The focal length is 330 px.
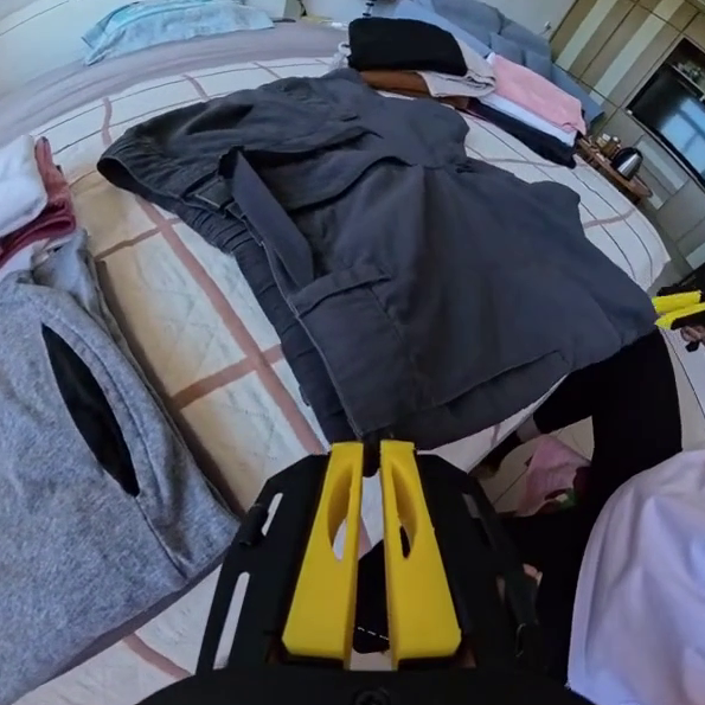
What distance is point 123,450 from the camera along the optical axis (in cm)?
16.2

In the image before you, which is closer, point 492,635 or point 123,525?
point 492,635

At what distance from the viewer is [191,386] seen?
0.771 ft

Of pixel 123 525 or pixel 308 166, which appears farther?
pixel 308 166

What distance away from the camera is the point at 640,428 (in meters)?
0.480

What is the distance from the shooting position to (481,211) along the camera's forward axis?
0.401 meters

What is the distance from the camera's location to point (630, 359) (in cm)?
56.7

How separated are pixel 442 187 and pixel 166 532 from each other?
44.0 cm

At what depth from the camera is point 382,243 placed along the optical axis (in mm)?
305

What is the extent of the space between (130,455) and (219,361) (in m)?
0.103

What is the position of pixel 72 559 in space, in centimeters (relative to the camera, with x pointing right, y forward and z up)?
(-14.8, 11.1, -9.3)

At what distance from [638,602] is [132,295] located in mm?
610

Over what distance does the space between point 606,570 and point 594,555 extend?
0.110ft

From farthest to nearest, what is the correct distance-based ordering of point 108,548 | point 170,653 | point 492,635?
point 170,653
point 108,548
point 492,635

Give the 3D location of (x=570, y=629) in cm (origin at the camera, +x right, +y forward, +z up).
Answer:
(28.4, 25.9, -32.3)

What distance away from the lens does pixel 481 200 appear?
41.4cm

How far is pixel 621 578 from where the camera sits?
0.243 meters

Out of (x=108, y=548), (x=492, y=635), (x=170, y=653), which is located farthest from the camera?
(x=170, y=653)

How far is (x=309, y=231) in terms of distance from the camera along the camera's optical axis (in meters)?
0.322

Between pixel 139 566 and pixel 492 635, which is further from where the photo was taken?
pixel 139 566

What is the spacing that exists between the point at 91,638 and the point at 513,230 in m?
0.563

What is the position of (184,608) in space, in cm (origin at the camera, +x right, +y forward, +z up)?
(-12.4, 16.8, -17.1)

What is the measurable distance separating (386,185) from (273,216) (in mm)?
131
